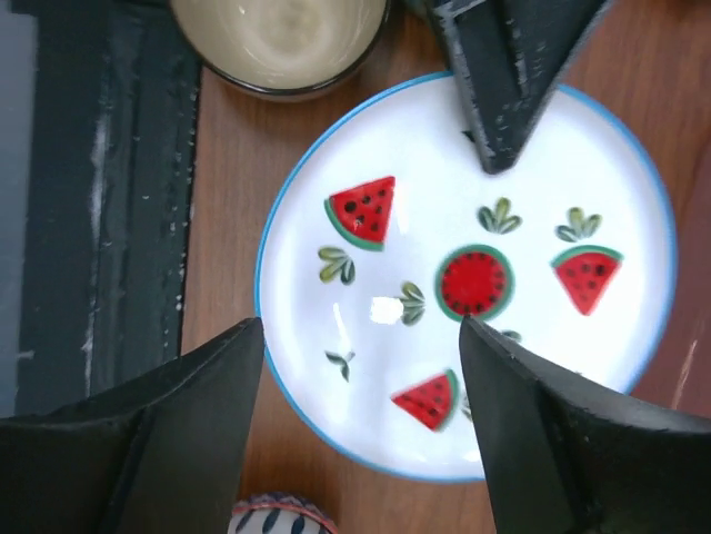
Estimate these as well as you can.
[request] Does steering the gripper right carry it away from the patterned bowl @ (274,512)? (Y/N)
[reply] Y
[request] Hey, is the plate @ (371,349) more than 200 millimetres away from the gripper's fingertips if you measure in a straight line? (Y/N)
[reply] N
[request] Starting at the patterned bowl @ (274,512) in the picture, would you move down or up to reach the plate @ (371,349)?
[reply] Up
